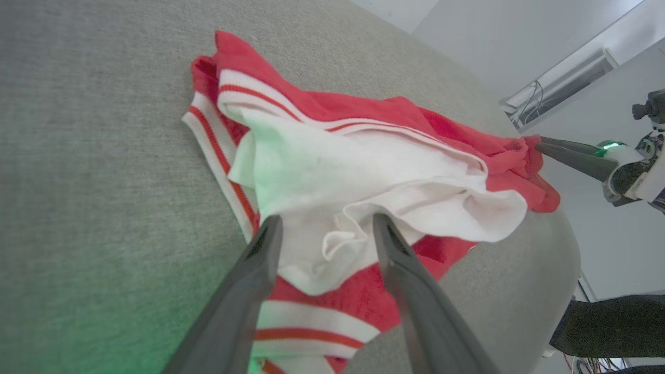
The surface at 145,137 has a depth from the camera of 12.2 cm.
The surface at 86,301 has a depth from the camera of 8.5 cm.
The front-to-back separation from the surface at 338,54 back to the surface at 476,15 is 33.9 cm.
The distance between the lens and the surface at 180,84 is 14.7 cm.
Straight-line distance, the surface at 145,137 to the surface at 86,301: 7.4 cm.
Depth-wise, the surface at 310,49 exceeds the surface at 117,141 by 12.4 cm.
